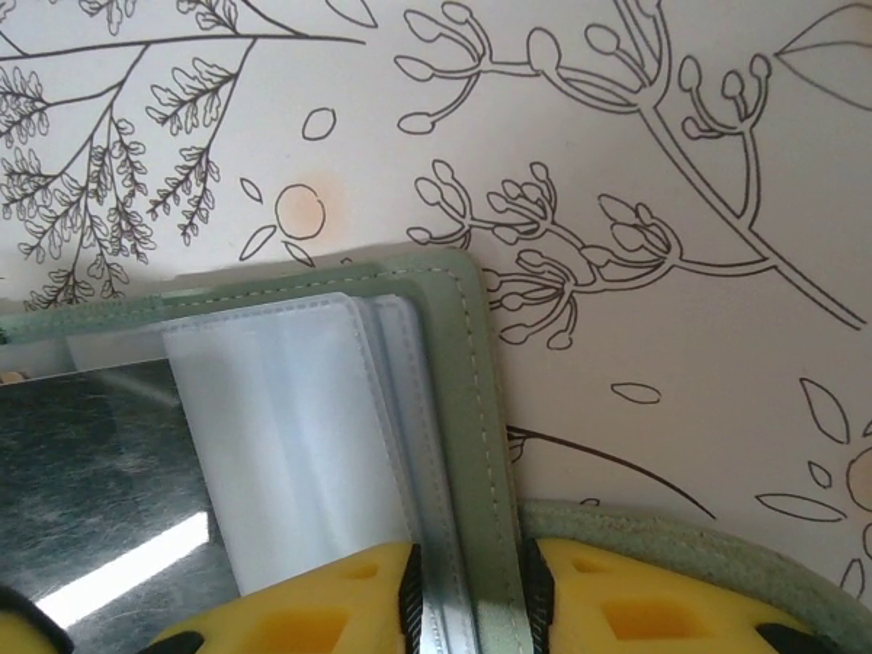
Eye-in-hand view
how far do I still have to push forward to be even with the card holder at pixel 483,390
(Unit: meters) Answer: Close to 0.006 m.
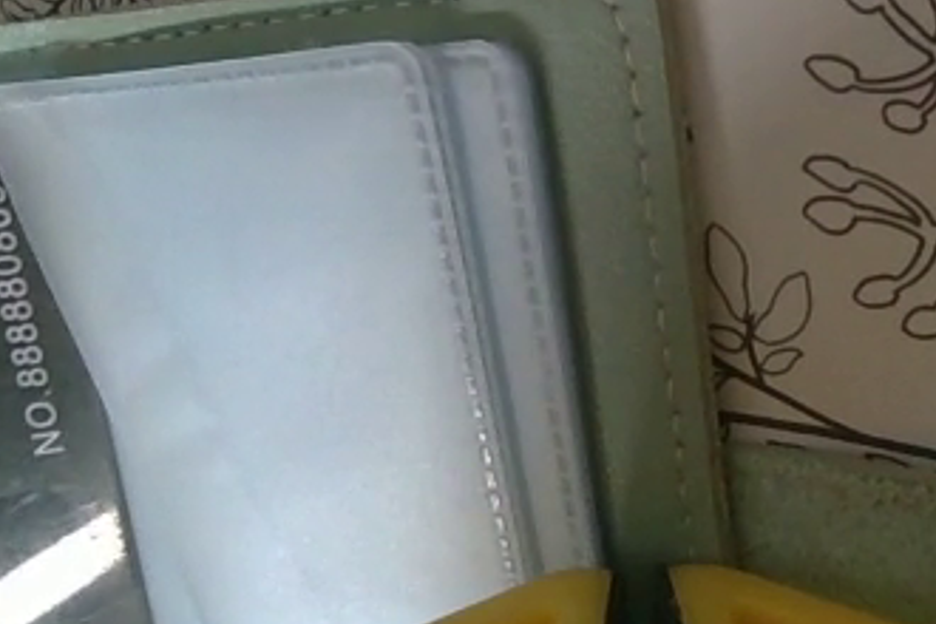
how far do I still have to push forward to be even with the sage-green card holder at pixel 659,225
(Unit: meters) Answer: Close to 0.007 m.
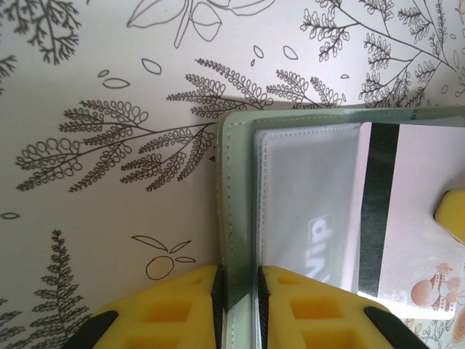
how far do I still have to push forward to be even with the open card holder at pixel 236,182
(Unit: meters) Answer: Close to 0.009 m.
